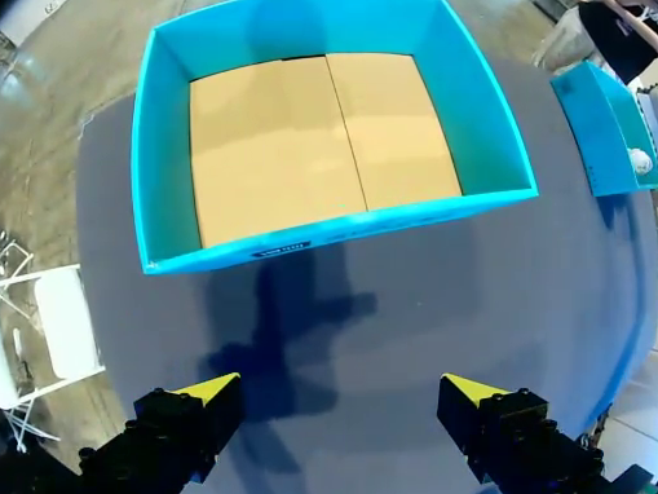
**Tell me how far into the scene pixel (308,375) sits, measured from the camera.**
32.3 cm.

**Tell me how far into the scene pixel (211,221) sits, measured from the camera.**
32.1 cm.

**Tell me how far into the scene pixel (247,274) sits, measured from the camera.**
32.5 cm.

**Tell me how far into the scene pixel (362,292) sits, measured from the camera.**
33.6 cm.

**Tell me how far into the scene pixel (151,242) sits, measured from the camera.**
19.0 cm.

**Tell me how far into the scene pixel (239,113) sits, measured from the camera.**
33.2 cm.

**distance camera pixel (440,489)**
32.4 cm.

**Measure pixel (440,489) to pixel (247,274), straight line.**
51.2 cm.

